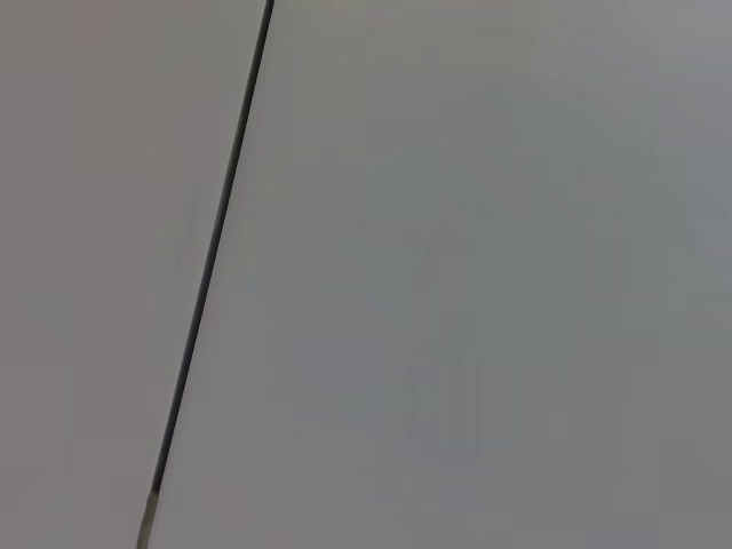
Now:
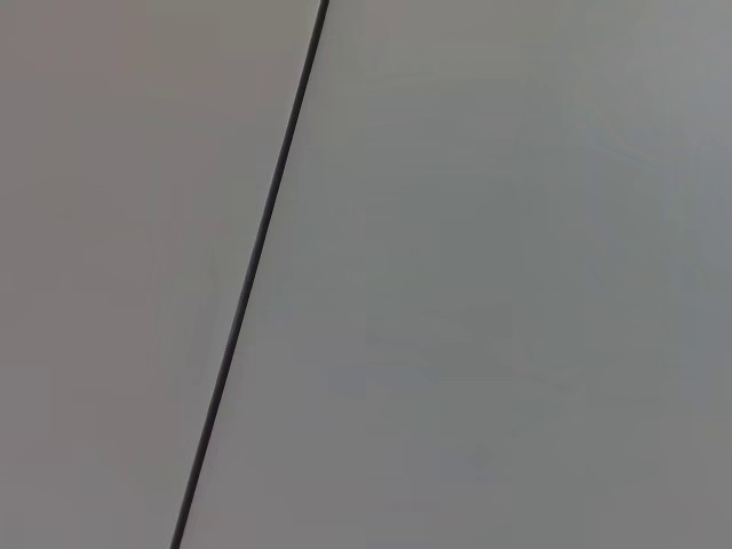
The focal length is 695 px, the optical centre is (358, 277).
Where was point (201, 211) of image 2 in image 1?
[184, 91]
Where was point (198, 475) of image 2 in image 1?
[194, 341]
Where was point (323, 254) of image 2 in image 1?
[305, 133]
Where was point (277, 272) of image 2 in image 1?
[261, 151]
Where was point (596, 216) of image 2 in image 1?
[567, 92]
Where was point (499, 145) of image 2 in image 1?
[474, 23]
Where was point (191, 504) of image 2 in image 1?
[188, 367]
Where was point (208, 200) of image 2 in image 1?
[191, 81]
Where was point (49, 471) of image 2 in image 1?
[52, 340]
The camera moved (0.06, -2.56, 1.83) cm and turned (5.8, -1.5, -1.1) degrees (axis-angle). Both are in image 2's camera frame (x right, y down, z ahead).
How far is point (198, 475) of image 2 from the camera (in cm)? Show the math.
In image 1: (194, 341)
Lens distortion: small
Corrected for the turn = (194, 341) rotated by (-5.8, 1.5, 1.1) degrees = (209, 409)
Parallax in y = 409 - 475 = -66 px
Pixels from centre = 409 - 277 = 132 px
Depth = (focal length · move down - pixels from centre · move ahead) / parallax = (695 · (-2.56) - 132 · 1.83) / (-66) = (-1779.2 - 241.56) / (-66) = -2020.76 / (-66) = 30.6 cm
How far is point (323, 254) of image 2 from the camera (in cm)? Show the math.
In image 1: (305, 133)
Lens distortion: small
Corrected for the turn = (305, 133) rotated by (-5.8, 1.5, 1.1) degrees = (326, 204)
Parallax in y = 204 - 254 = -50 px
Pixels from centre = 204 - 277 = -73 px
Depth = (focal length · move down - pixels from centre · move ahead) / parallax = (695 · (-2.56) - (-73) · 1.83) / (-50) = (-1779.2 - (-133.59)) / (-50) = -1645.61 / (-50) = 32.9 cm
